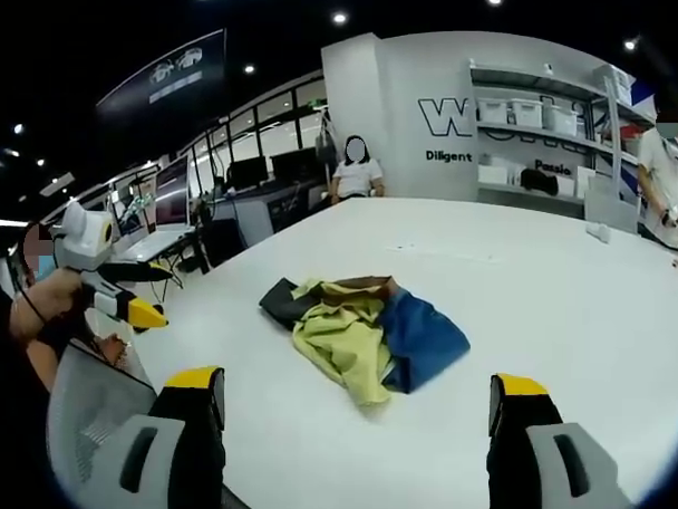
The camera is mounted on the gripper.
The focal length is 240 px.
Guess how far the surface at x=417, y=115 is from the lens. (Unit: centimeters)

221

What's the depth to the surface at x=228, y=377, in centimeters?

27

Who is nearer to the camera, the surface at x=309, y=185 or the surface at x=341, y=420?

surface at x=341, y=420

Depth-wise, the surface at x=242, y=290 or the surface at x=232, y=143: which comes first?

surface at x=242, y=290

Estimate depth: the surface at x=348, y=194. (Unit: centimeters)

223

What's the length of the vector from the surface at x=348, y=194 to the surface at x=228, y=377, in centimeters?

211

